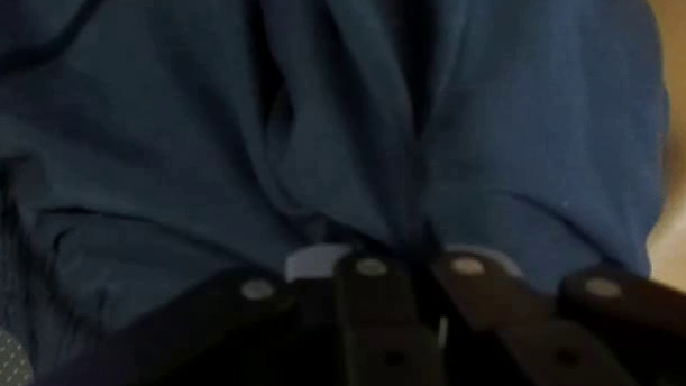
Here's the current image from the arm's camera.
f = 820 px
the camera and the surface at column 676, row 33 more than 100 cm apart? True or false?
False
